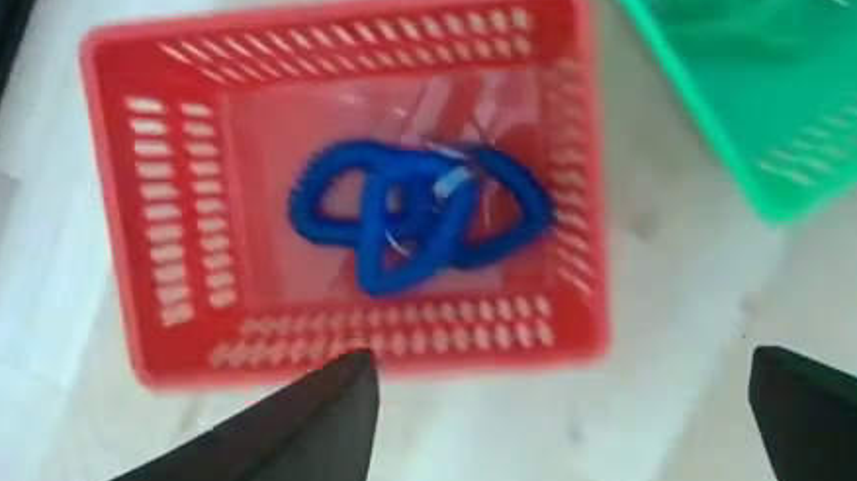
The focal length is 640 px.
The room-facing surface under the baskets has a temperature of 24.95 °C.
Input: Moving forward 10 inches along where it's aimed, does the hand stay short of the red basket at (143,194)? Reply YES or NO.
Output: NO
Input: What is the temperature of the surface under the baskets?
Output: The surface under the baskets is at 24.95 °C.
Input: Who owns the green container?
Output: The photo can't show who owns the green container.
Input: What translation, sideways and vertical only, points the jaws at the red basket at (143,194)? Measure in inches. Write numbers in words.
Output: left: five inches, then up: zero inches
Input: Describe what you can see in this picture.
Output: A blue coiled cord lies in a red plastic basket on a pale surface, with part of a green basket at the upper right and two dark gripper fingers at the bottom.
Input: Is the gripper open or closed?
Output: It is open.
